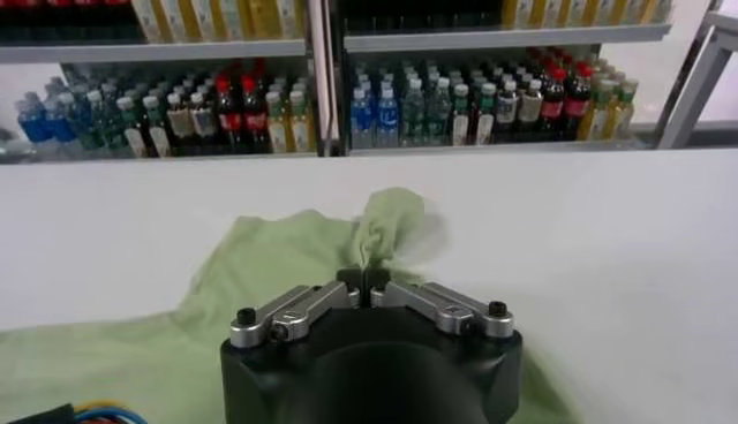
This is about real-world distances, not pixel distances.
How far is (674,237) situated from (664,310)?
67 millimetres

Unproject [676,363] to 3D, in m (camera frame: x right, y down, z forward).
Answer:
(0.133, 0.066, 0.164)

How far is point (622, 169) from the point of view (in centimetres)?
29.4

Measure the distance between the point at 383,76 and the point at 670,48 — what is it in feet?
2.920

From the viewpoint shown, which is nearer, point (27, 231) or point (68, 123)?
point (27, 231)

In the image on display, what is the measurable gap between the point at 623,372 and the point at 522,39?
104.4cm

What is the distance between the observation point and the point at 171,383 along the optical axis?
16.6 cm

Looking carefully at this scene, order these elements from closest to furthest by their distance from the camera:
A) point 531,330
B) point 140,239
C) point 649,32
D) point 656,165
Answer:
1. point 531,330
2. point 140,239
3. point 656,165
4. point 649,32

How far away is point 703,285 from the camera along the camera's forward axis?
0.199 meters

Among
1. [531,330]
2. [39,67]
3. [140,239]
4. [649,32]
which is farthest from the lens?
[39,67]

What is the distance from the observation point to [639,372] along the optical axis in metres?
0.161

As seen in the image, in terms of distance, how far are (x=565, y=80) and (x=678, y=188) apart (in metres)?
0.965

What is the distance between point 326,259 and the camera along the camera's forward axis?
251mm

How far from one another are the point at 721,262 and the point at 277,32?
1.059 m

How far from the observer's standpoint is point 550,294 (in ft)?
0.644

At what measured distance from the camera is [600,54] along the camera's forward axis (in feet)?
4.430

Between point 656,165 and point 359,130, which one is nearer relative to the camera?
point 656,165

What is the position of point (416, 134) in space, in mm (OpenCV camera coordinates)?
(135, -245, 1169)

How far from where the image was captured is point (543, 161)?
1.006 ft

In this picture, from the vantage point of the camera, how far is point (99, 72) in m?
1.231

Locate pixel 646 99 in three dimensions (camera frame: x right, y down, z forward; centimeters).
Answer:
(87.2, -36.4, 119.4)

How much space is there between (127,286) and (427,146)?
105.7 centimetres
